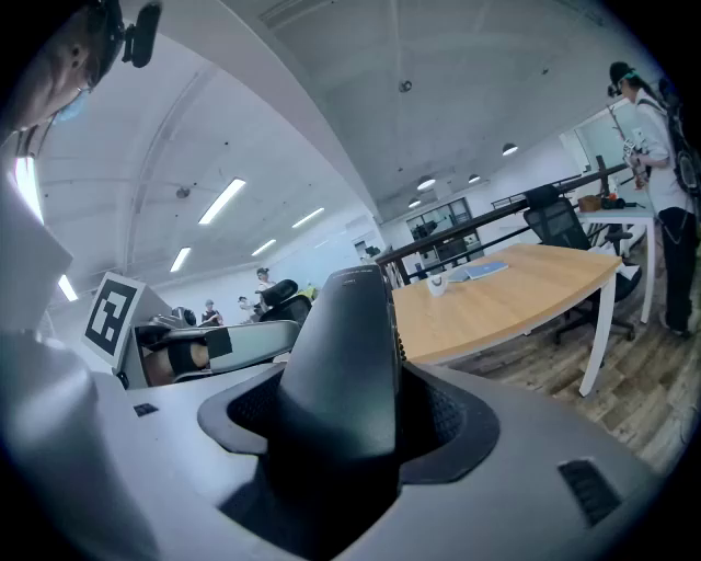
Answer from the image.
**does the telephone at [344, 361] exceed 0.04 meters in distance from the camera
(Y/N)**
Y

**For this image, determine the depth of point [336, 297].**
0.12 meters or so.

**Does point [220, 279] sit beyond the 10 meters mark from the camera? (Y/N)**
N

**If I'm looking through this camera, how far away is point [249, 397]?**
0.06 meters, roughly.

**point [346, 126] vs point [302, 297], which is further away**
My answer is point [346, 126].

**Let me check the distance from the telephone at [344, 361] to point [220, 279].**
approx 6.02 meters

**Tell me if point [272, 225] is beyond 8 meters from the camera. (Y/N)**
N

